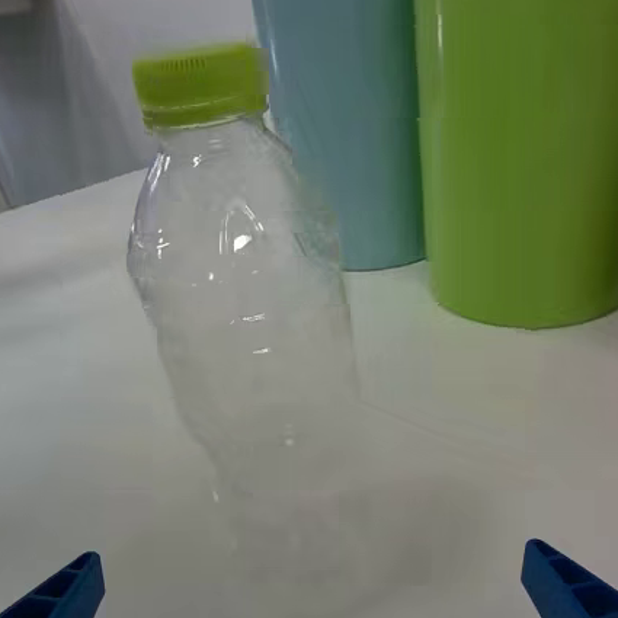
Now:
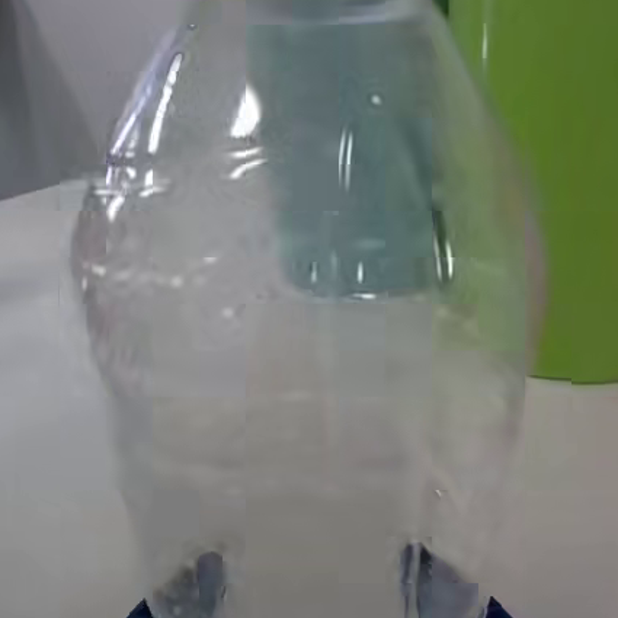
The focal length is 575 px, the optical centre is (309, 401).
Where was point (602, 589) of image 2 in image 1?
[510, 458]
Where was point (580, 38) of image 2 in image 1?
[501, 69]
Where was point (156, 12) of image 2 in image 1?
[188, 22]
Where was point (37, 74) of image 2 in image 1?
[78, 78]
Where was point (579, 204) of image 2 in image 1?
[510, 188]
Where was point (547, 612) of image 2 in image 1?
[469, 472]
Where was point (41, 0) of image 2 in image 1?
[83, 11]
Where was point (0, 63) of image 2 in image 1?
[44, 67]
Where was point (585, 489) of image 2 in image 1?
[512, 399]
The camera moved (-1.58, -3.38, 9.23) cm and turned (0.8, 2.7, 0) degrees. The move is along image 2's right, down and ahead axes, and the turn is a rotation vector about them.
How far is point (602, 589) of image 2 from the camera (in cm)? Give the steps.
Match in image 1: (510, 458)
Lens distortion: small
Corrected for the turn = (510, 458) rotated by (-0.8, -2.7, 0) degrees = (480, 465)
Disparity in y = 465 - 589 = -124 px
Pixels from centre = 465 - 401 = 64 px
Depth = (focal length * move down - pixels from centre * move ahead) / disparity = (575 * (-3.38) - 64 * 9.23) / (-124) = (-1943.5 - 590.72) / (-124) = -2534.22 / (-124) = 20.4 cm
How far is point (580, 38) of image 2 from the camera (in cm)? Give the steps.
Match in image 1: (501, 69)
Lens distortion: too large to triangulate
Depth by eye ≈ 21.5 cm
